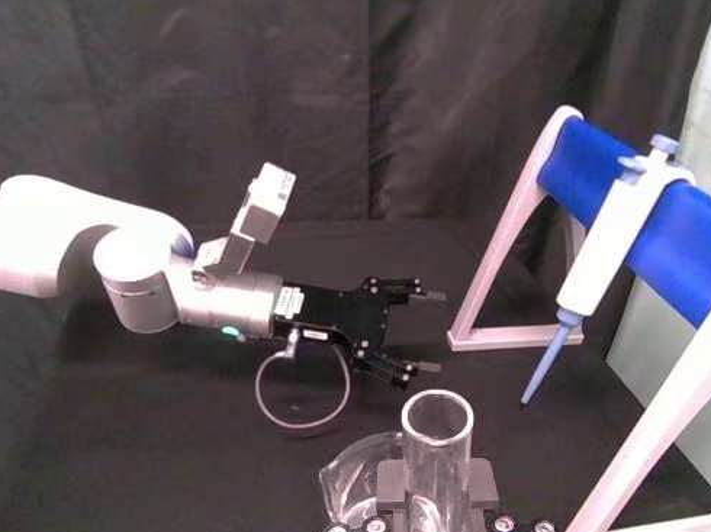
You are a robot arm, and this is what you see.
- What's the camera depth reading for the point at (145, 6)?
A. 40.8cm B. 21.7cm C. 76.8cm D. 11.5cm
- C. 76.8cm
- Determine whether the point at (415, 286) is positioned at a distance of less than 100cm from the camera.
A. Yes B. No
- A. Yes
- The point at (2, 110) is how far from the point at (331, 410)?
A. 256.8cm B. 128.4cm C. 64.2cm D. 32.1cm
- C. 64.2cm
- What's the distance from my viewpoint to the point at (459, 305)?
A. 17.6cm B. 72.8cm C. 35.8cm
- B. 72.8cm
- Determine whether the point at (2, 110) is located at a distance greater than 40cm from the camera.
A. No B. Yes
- B. Yes
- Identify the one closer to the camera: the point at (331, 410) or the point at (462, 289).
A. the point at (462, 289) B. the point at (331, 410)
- B. the point at (331, 410)
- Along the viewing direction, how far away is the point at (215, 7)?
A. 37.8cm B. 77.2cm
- B. 77.2cm
